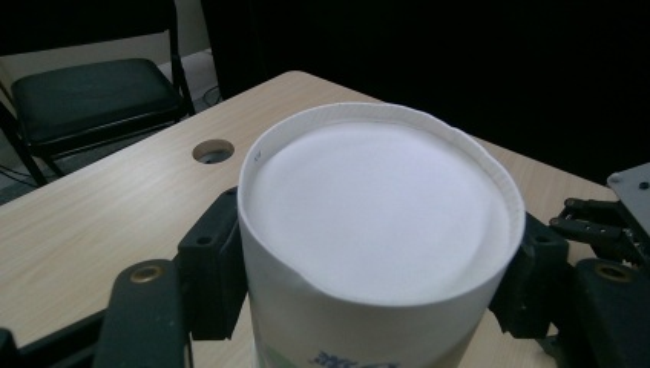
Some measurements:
Looking at pixel (578, 227) and pixel (98, 193), what sits nearer the lens is pixel (578, 227).
Relative to the camera, pixel (19, 65) sits at a depth of 1.148 m.
The distance from the camera to pixel (229, 140) comes out to 0.422 m.
Of pixel (200, 105) and pixel (147, 187), the more remote from the camera is pixel (200, 105).
From pixel (229, 140) to pixel (19, 65) it is 1.241 m.
The depth of pixel (333, 278) is 0.065 m.
The distance of pixel (578, 227) from pixel (200, 105) is about 1.679 m.
